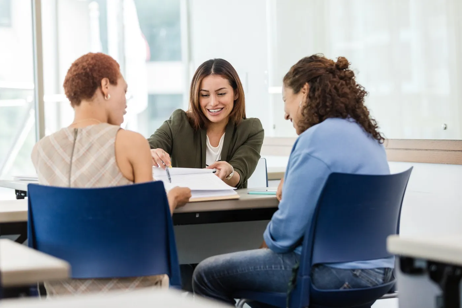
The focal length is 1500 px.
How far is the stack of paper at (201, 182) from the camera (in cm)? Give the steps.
Edge pixels: (153, 167), (239, 197)
Physical size ~ 32.2 cm
Apparent size = sqrt((239 - 153)**2 + (197 - 167)**2) = 91 px
Distance from the camera = focal length * physical size / apparent size = 1500 * 32.2 / 91 = 530.8 cm
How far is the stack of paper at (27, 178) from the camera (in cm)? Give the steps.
Edge pixels: (13, 177), (38, 178)
Physical size ~ 9.7 cm
Apparent size = sqrt((38 - 13)**2 + (178 - 177)**2) = 25 px
Distance from the camera = focal length * physical size / apparent size = 1500 * 9.7 / 25 = 582.0 cm
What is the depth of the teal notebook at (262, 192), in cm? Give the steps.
Edge pixels: (248, 192), (276, 192)
Physical size ~ 10.2 cm
Apparent size = 276 - 248 = 28 px
Distance from the camera = focal length * physical size / apparent size = 1500 * 10.2 / 28 = 546.4 cm
